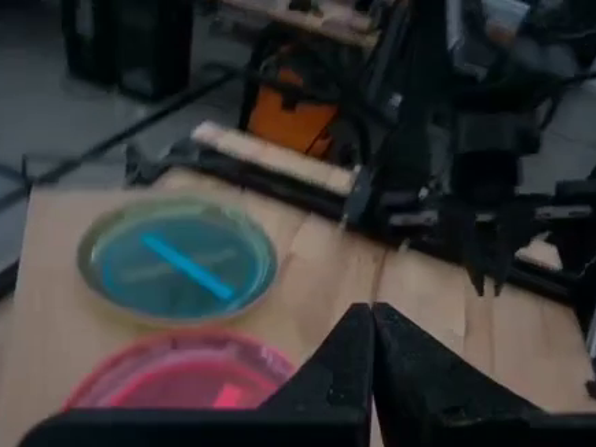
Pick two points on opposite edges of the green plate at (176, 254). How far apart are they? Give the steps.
True span ≈ 15.3 cm
Edges: (78, 261), (276, 261)
Apparent span = 276 - 78 = 198 px
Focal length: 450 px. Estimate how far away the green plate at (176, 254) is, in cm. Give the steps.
Distance from the camera = focal length × true span / apparent span = 450 × 15.3 / 198 = 34.8 cm
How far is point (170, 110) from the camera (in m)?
2.537
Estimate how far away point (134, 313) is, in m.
0.306
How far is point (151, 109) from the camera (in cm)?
252.6
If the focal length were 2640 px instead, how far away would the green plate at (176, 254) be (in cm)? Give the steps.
Distance from the camera = focal length × true span / apparent span = 2640 × 15.3 / 198 = 204.0 cm
